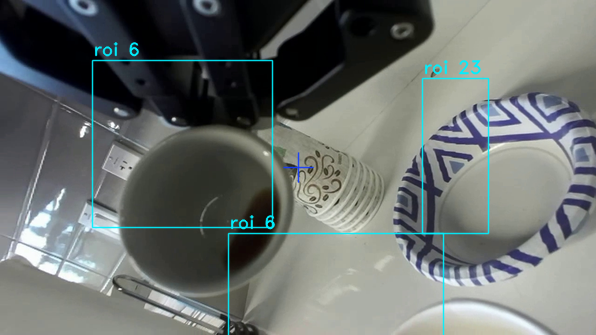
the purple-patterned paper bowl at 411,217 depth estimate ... 0.291 meters
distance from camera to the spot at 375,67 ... 0.099 meters
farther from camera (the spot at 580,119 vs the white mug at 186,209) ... The spot at 580,119
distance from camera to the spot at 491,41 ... 0.368 meters
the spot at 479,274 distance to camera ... 0.203 meters
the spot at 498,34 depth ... 0.364 meters
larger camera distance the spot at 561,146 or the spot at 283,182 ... The spot at 561,146
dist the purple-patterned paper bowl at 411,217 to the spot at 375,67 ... 0.219 meters
